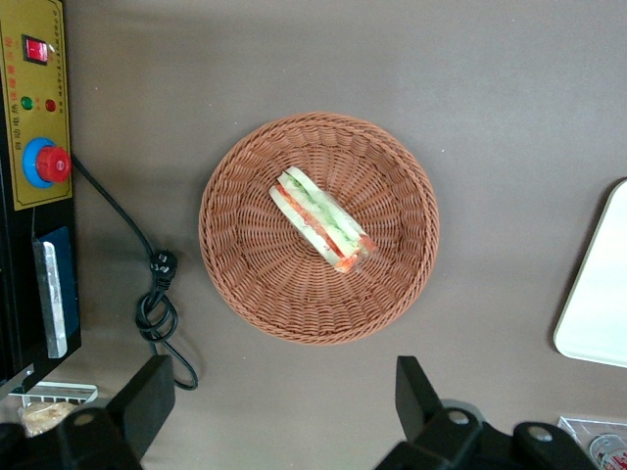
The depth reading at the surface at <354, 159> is 478 millimeters.
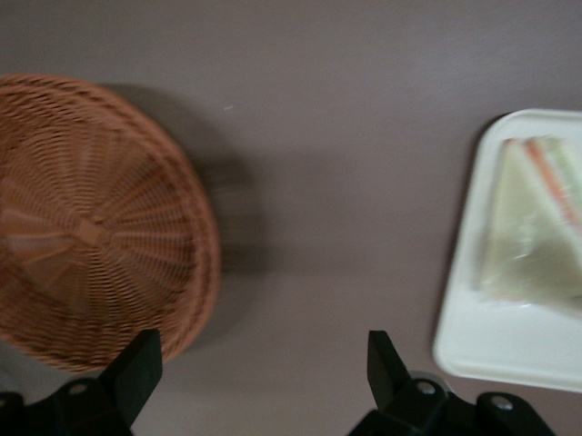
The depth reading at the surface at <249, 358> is 403 millimeters.
